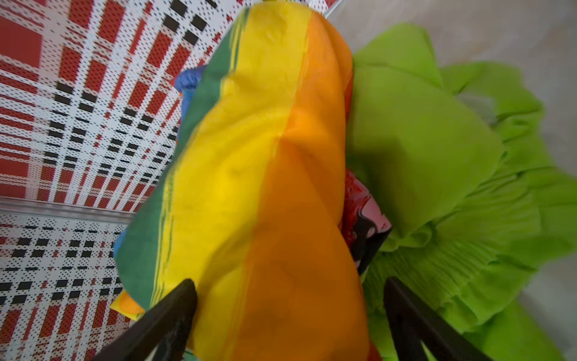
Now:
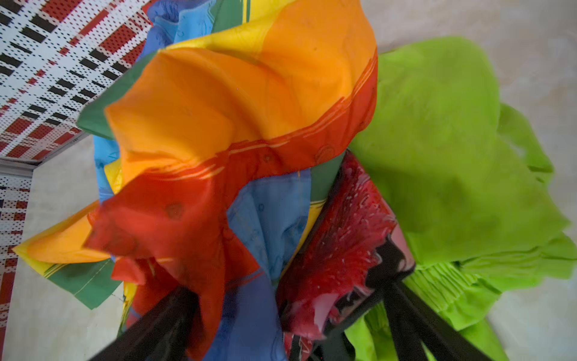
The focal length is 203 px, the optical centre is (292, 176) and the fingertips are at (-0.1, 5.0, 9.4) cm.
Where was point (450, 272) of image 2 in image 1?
[459, 250]
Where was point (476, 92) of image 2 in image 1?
[413, 65]
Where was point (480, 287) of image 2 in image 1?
[501, 264]
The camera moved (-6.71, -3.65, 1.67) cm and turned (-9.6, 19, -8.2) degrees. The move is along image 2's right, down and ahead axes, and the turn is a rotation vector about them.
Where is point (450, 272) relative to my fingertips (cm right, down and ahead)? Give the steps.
In image 1: (459, 250)
Lens distortion: small
Corrected for the turn = (459, 250) rotated by (9.6, -19, 8.2) degrees = (356, 218)
Parallax in x = 356 - 450 = -94 px
Pixels from centre = 356 - 292 = 64 px
Depth = (focal length · move right - pixels from centre · move ahead) / parallax = (203 · (-6.71) - 64 · 1.67) / (-94) = (-1362.13 - 106.88) / (-94) = -1469.01 / (-94) = 15.6 cm
Right of the camera ≈ 12.2 cm
Down from the camera ≈ 6.9 cm
From the fingertips = (right, down, depth) - fingertips = (12.2, 6.9, 15.6) - (-0.1, 5.0, 9.4) = (12.3, 1.9, 6.2) cm
Between the fingers? no
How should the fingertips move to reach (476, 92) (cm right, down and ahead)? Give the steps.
In image 1: (413, 65)
Lens distortion: small
Corrected for the turn = (413, 65) rotated by (9.6, -19, 8.2) degrees = (357, 50)
Parallax in x = 357 - 476 = -119 px
Pixels from centre = 357 - 292 = 65 px
Depth = (focal length · move right - pixels from centre · move ahead) / parallax = (203 · (-6.71) - 65 · 1.67) / (-119) = (-1362.13 - 108.55) / (-119) = -1470.68 / (-119) = 12.4 cm
Right of the camera ≈ 11.3 cm
Down from the camera ≈ -4.8 cm
From the fingertips = (right, down, depth) - fingertips = (11.3, -4.8, 12.4) - (-0.1, 5.0, 9.4) = (11.4, -9.8, 3.0) cm
Between the fingers? no
